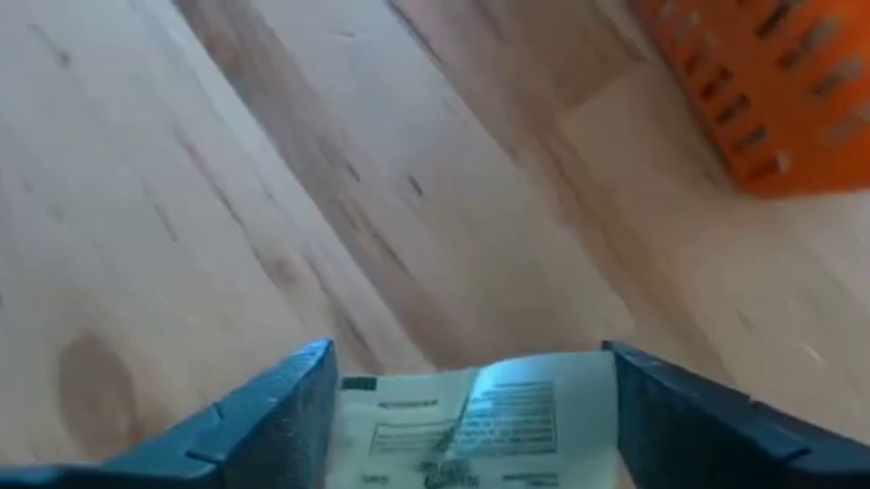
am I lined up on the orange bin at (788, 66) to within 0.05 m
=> no
